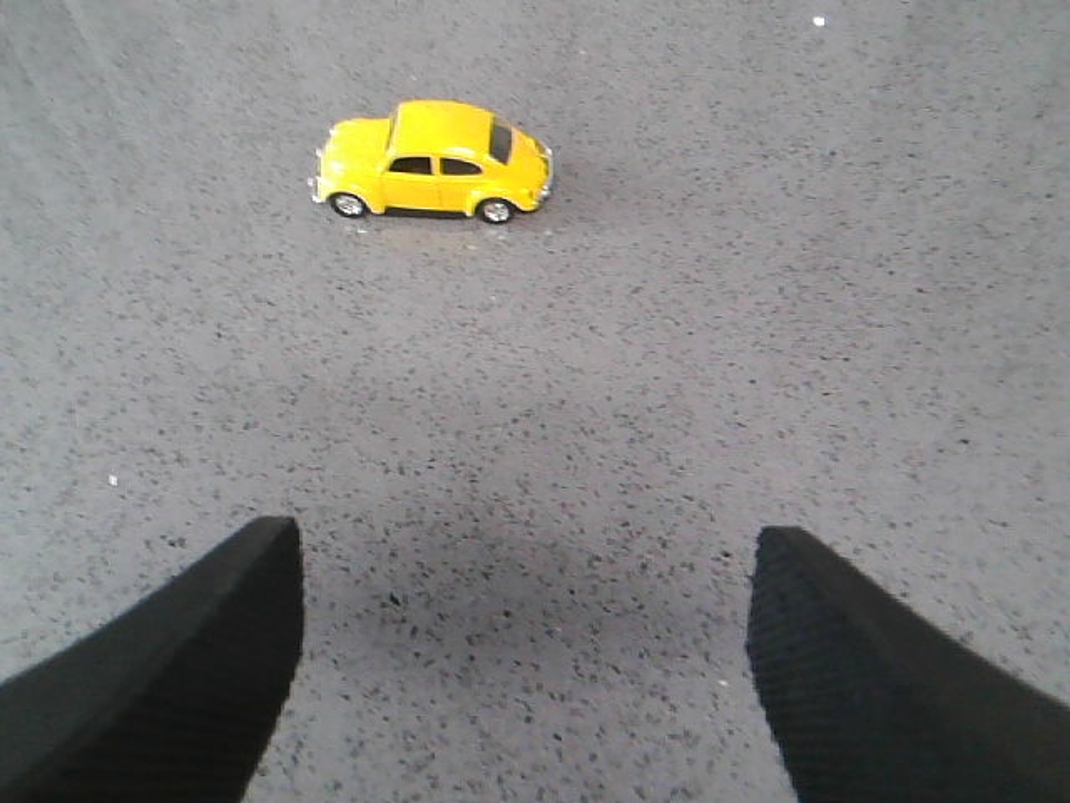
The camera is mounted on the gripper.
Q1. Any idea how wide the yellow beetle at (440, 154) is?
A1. about 4.7 cm

